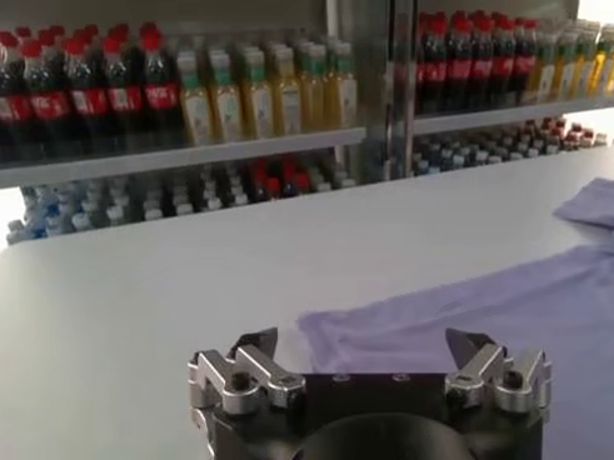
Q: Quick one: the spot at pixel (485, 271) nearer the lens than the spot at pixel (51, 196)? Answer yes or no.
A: yes
